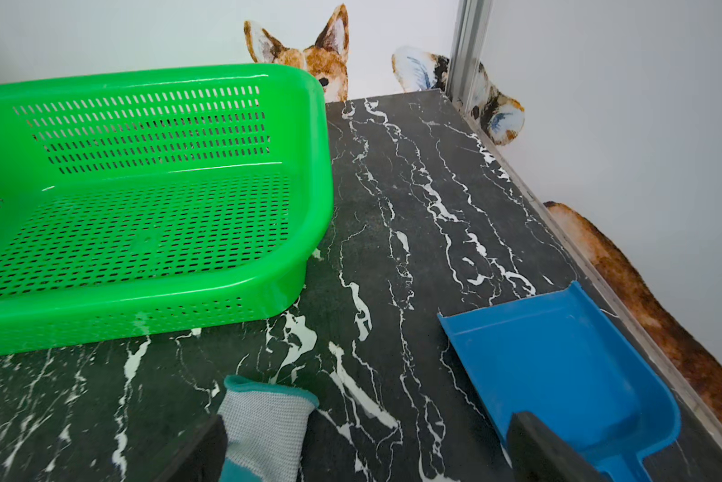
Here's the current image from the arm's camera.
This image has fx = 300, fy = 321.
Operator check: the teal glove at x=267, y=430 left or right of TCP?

Left.

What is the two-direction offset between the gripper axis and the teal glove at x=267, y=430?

Left: 0.068 m, down: 0.098 m.

